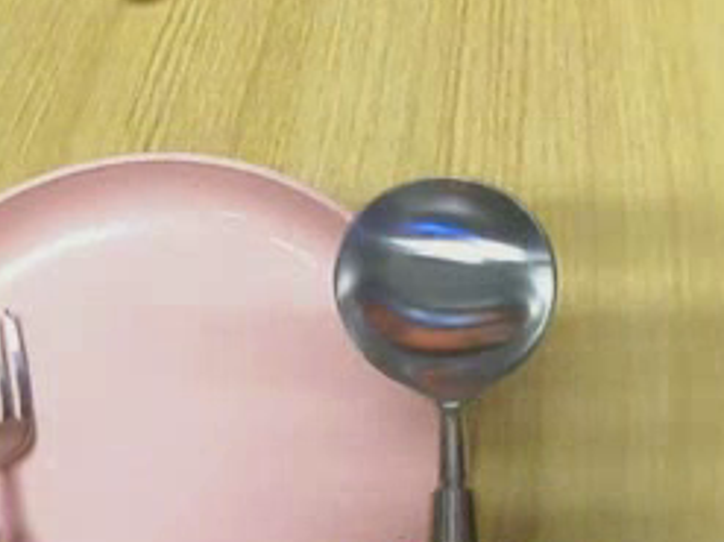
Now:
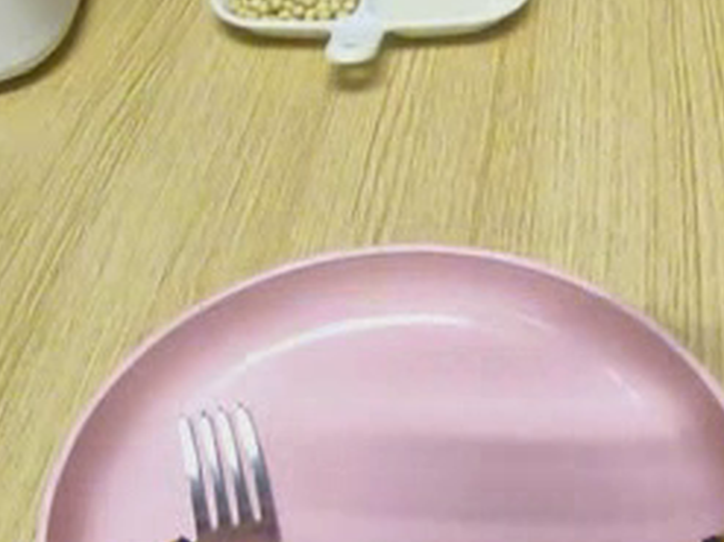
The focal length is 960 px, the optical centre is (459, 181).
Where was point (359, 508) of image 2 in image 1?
[110, 408]
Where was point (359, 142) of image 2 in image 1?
[142, 52]
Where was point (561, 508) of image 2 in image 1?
[287, 407]
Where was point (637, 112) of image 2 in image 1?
[412, 18]
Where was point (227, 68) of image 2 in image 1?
out of view
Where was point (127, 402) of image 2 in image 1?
out of view
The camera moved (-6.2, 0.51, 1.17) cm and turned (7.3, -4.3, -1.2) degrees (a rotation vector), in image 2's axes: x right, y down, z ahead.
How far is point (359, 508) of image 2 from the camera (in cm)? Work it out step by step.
In image 1: (110, 408)
Lens distortion: too large to triangulate
Depth ≈ 26.2 cm
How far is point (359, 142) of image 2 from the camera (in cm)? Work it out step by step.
In image 1: (142, 52)
Lens distortion: too large to triangulate
Depth ≈ 38.6 cm
